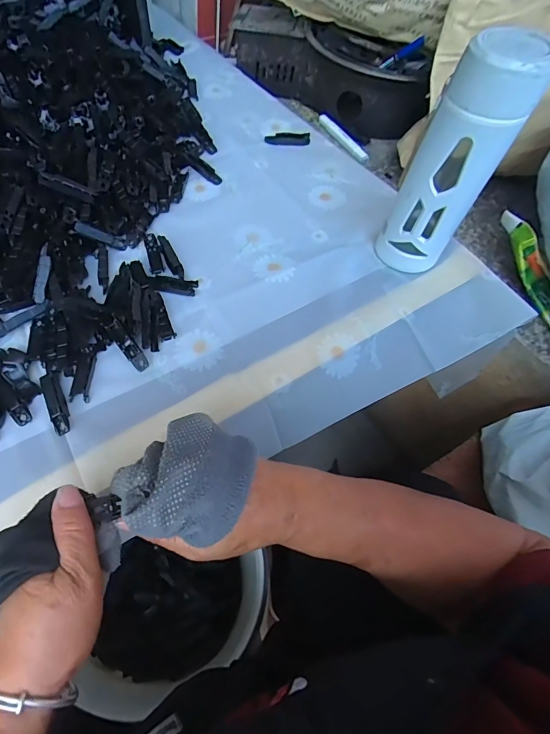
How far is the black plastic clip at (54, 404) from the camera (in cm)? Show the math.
Edges: (46, 373), (64, 434)
Physical span ≈ 6.0 cm
Span in the image = √((64 − 46)² + (434 − 373)²) = 64 px
Focal length ≈ 400 px
Distance from the camera = focal length × physical span / span in the image = 400 × 6.0 / 64 = 37.5 cm
